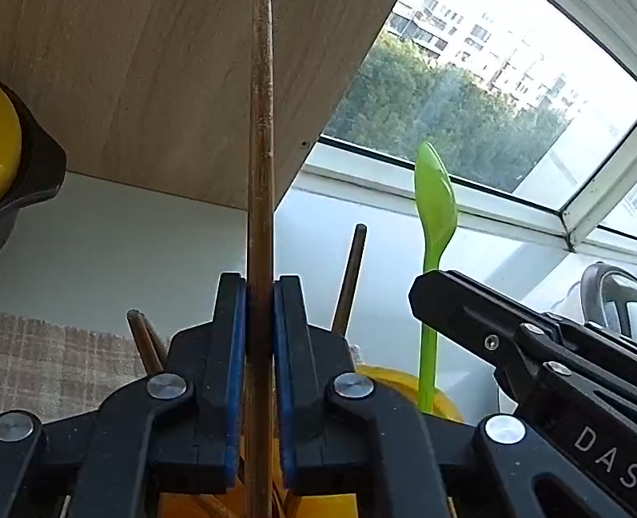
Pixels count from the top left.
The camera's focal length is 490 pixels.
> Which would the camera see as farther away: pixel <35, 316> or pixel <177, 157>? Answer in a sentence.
The farther one is pixel <177, 157>.
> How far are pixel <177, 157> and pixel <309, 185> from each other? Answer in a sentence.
It's about 182 millimetres.
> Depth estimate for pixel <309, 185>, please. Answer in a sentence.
It's roughly 540 millimetres from the lens.
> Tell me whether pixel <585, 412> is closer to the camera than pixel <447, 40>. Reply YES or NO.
YES
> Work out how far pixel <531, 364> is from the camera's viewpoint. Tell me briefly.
120 millimetres from the camera.
